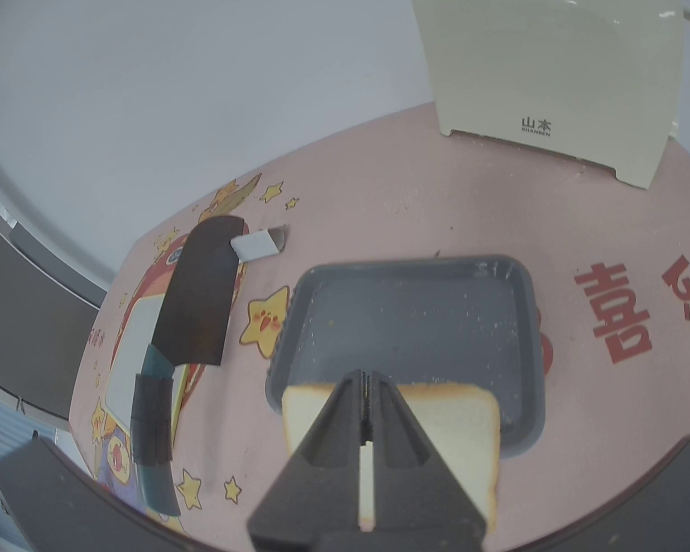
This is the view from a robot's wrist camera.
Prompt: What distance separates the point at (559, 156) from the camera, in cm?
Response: 14.4 centimetres

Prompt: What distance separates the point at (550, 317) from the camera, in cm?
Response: 10.3 centimetres

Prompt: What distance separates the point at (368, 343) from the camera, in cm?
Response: 14.4 centimetres

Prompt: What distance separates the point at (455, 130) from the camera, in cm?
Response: 22.0 centimetres

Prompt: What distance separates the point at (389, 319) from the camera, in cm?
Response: 14.7 centimetres

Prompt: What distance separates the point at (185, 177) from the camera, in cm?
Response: 42.5 centimetres

